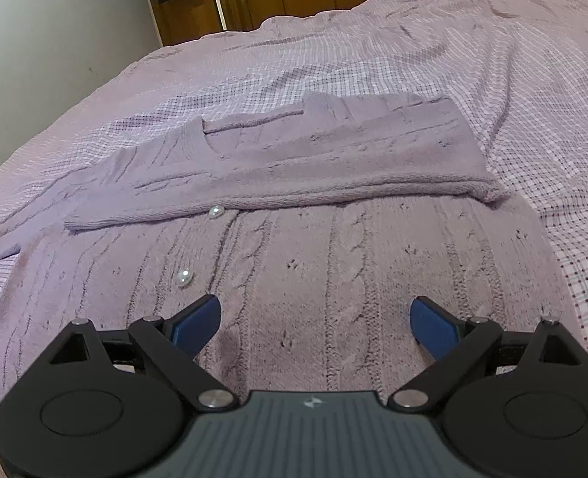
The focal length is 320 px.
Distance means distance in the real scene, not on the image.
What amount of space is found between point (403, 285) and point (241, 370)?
96mm

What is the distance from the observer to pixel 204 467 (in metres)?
0.041

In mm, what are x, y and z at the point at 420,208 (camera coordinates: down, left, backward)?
(-21, -87, -217)

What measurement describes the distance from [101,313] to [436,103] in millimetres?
380

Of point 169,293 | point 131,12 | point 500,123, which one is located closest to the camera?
point 169,293

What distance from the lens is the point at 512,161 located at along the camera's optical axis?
9.64 inches

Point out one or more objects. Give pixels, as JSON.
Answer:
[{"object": "lilac cable-knit cardigan", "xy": [338, 255]}]

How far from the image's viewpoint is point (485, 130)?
0.282 m

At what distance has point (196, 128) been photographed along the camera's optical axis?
424 mm

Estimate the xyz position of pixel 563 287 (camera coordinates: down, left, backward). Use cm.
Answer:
(2.8, -14.4, -13.3)

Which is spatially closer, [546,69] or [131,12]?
[546,69]

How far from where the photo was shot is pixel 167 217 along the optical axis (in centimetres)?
28.0

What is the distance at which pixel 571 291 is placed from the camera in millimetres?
134

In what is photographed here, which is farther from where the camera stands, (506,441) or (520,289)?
(520,289)

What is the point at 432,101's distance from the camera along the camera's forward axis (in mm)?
325

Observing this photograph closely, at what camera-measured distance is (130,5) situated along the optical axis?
232.8 cm

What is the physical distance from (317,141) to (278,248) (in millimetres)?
148

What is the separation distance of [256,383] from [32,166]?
68.9 centimetres
